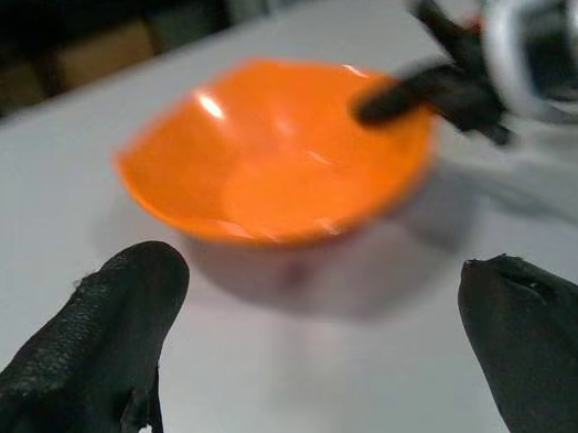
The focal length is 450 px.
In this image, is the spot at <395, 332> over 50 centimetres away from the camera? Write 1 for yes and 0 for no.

0

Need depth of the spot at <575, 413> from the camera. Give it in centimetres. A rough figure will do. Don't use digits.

seven centimetres

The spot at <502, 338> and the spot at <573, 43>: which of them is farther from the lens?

the spot at <573, 43>

